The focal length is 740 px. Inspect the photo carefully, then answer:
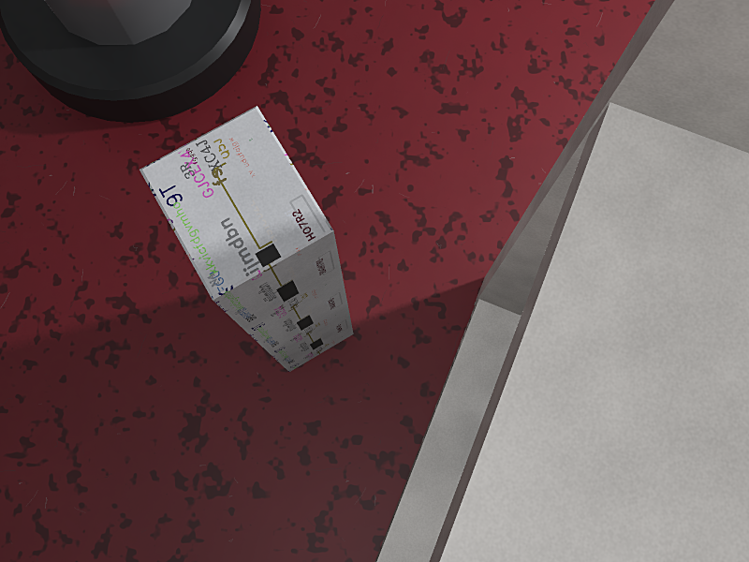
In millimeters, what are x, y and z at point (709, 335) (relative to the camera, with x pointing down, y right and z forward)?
(12, 71, 157)

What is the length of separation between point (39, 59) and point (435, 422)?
0.285 m

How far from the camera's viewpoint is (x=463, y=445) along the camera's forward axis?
0.367 metres

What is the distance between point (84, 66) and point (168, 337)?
152mm

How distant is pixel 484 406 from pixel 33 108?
306mm

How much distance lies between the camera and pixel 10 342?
397 mm

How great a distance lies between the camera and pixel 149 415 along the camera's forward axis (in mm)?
388

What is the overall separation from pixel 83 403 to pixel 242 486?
0.312 feet

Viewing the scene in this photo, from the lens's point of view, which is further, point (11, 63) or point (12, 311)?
point (11, 63)

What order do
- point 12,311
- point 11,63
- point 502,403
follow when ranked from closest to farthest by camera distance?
point 502,403 < point 12,311 < point 11,63

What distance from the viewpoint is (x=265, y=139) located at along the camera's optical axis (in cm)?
21.8

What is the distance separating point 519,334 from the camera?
165 millimetres

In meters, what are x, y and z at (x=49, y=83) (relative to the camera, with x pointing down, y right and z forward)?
(-0.106, -0.175, 0.397)

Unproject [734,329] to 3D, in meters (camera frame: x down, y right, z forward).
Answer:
(0.010, 0.077, 0.157)

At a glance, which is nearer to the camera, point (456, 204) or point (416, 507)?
point (416, 507)

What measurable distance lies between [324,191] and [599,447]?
0.287m

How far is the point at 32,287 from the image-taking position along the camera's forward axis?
404 mm

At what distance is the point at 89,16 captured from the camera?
372mm

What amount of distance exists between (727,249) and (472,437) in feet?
0.741

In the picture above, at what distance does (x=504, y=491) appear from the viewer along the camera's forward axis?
150 mm

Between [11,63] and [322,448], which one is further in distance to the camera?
[11,63]

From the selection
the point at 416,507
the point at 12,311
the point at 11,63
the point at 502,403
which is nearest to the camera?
the point at 502,403

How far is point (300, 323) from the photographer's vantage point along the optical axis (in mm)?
299
